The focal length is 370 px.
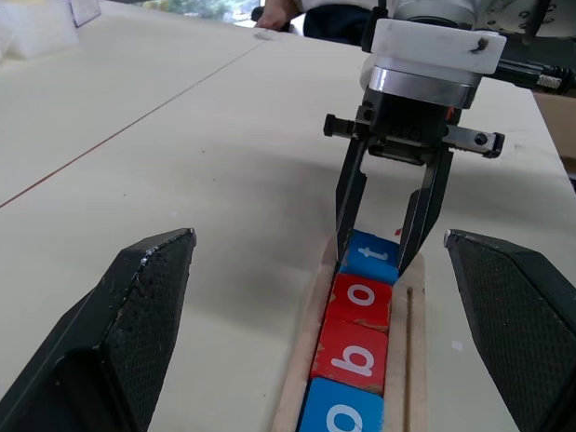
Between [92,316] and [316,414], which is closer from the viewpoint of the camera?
[92,316]

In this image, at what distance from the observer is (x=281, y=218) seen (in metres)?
0.257

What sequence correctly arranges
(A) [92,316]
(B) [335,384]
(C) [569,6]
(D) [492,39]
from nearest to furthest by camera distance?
(A) [92,316], (D) [492,39], (B) [335,384], (C) [569,6]

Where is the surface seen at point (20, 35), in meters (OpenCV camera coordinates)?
(-0.330, -0.222, 0.443)

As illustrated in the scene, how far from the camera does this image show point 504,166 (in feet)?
1.141

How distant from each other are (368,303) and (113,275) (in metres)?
0.149

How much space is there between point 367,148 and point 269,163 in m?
0.127

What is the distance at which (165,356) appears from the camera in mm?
78

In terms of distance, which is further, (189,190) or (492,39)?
(189,190)

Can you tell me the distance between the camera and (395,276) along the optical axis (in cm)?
19.9

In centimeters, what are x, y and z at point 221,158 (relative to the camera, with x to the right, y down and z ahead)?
(-5.6, -4.9, 31.2)

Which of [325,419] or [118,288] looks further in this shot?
[325,419]

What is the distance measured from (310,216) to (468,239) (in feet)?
0.556

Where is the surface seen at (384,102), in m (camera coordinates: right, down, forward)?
(0.046, -0.054, 0.175)

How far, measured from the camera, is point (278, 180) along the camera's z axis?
0.293 meters

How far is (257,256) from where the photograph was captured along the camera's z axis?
0.227 metres

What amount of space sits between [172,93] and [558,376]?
42.0 centimetres

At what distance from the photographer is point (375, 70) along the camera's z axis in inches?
5.99

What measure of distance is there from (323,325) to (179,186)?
158mm

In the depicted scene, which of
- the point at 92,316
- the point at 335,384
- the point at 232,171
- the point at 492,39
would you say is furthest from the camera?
the point at 232,171

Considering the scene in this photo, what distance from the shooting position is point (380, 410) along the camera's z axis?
15.3cm

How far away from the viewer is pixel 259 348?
0.179 meters
